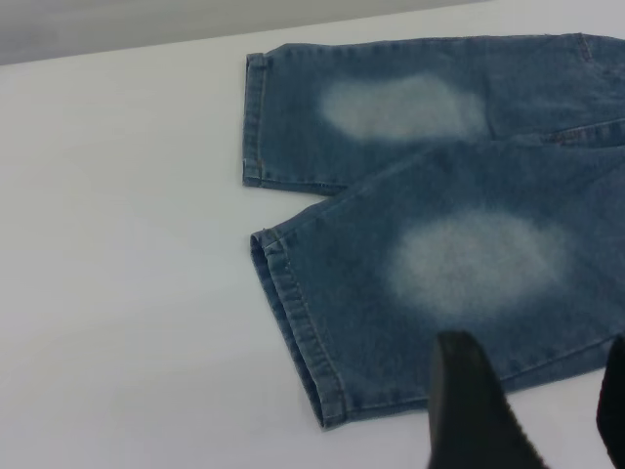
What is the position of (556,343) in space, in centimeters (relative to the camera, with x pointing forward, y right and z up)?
(46.3, 18.2, -7.8)

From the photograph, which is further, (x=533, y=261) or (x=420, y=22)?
(x=420, y=22)

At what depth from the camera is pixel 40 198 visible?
0.54 m

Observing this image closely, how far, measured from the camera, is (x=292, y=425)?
422mm

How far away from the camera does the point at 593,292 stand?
48.9 centimetres

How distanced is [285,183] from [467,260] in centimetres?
17.7

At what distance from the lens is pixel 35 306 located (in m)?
0.47

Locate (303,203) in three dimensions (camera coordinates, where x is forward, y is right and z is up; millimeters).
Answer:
(540, -15, 34)

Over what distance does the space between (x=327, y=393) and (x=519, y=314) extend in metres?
0.17

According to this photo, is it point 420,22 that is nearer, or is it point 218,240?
point 218,240

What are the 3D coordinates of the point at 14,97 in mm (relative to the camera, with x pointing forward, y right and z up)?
(610, -308, 146)

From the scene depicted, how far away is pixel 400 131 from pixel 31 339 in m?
0.38

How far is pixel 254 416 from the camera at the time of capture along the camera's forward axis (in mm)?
425

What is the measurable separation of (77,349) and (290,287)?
16.7cm

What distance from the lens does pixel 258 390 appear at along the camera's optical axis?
436 mm

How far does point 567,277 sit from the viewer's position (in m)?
0.50

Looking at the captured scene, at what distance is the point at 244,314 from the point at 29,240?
19.7cm

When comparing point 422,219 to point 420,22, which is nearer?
point 422,219

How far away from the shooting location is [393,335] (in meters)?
0.46

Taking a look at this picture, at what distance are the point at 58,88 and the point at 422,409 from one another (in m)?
0.48

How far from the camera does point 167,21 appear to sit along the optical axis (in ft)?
2.25
